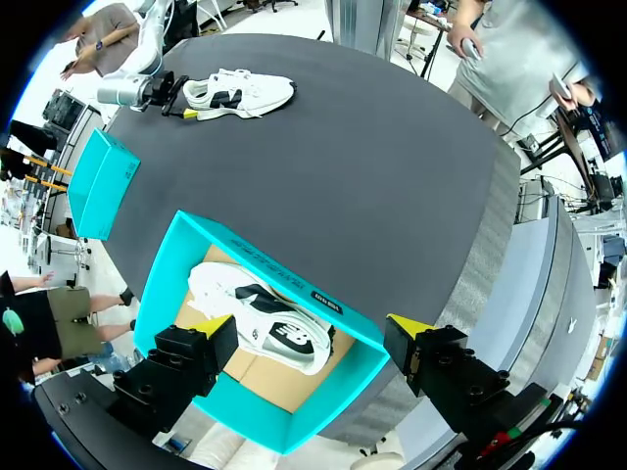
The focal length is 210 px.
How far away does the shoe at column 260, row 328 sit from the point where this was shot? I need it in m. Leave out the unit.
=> 0.275
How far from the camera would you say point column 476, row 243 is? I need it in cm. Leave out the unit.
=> 36.3
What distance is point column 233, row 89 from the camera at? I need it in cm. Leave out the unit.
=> 36.5
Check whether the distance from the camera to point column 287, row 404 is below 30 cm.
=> No
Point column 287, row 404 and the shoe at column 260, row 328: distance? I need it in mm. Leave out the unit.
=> 258
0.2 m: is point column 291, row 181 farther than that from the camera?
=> Yes
